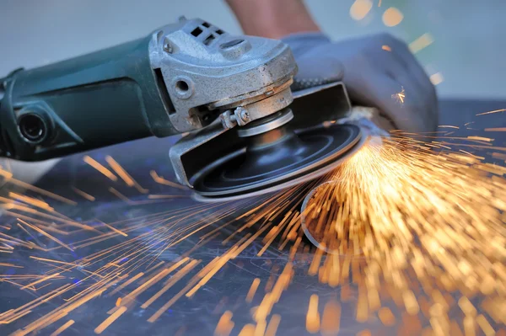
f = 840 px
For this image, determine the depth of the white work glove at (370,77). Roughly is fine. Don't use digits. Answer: five hundred sixty-three millimetres
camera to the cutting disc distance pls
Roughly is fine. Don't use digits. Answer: five hundred three millimetres
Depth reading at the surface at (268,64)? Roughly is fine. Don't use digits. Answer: four hundred eighty-three millimetres
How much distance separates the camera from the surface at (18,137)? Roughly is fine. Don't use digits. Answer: five hundred eighty-two millimetres
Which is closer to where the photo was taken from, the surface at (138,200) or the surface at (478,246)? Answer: the surface at (478,246)
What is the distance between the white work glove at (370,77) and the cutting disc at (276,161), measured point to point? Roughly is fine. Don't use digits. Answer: one hundred five millimetres
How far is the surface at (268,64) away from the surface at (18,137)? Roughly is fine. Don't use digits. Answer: two hundred millimetres
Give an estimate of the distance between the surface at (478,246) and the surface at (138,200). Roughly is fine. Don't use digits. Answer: two hundred forty-one millimetres
